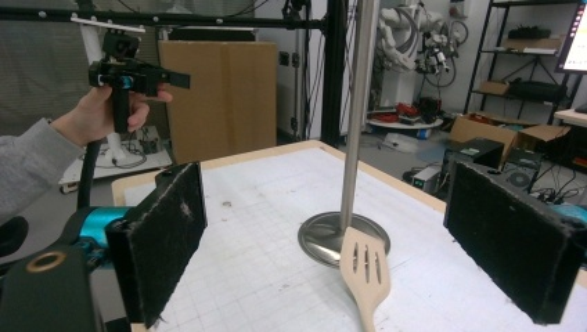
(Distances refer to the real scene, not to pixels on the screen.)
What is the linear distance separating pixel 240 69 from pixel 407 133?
1.89m

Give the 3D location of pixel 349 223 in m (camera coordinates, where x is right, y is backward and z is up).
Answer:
(0.089, -0.477, -0.092)

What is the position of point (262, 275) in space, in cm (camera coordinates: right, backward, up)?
(-4.3, -41.4, -15.2)

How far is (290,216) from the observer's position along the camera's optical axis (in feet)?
1.80

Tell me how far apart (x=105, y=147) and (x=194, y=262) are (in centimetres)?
239.7

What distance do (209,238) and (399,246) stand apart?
304 mm

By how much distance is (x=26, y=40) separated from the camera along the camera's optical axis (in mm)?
2101

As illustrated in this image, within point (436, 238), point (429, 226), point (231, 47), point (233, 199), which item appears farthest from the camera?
point (231, 47)

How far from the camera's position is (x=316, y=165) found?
2.512ft

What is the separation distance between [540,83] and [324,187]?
2.94 meters

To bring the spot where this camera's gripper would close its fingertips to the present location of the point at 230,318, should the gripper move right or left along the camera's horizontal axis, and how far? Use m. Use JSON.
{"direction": "left", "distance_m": 0.083}

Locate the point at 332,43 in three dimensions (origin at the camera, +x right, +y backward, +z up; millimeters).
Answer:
(173, -1312, 533)

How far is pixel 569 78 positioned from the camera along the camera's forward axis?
8.374 feet

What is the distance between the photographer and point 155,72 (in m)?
0.47

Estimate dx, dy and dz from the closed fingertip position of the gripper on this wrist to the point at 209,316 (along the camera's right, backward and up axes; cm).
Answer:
(-10.8, -24.3, -17.3)

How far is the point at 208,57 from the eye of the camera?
6.302ft

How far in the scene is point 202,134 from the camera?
210.3cm

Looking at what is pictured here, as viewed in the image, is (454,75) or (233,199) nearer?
(233,199)

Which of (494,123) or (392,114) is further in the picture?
(392,114)

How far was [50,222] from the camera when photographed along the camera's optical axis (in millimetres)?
1615

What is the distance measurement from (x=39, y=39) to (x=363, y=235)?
274.7 centimetres

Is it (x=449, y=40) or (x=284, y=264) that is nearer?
(x=284, y=264)

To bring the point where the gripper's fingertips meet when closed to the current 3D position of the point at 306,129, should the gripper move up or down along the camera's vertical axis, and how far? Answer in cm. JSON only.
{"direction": "up", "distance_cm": 19.3}

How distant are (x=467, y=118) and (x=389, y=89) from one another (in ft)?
2.83

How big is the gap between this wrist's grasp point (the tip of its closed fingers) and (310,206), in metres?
0.47

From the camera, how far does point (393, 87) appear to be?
3.19m

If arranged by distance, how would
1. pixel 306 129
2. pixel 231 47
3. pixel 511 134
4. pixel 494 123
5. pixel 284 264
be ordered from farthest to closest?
pixel 494 123, pixel 511 134, pixel 231 47, pixel 306 129, pixel 284 264
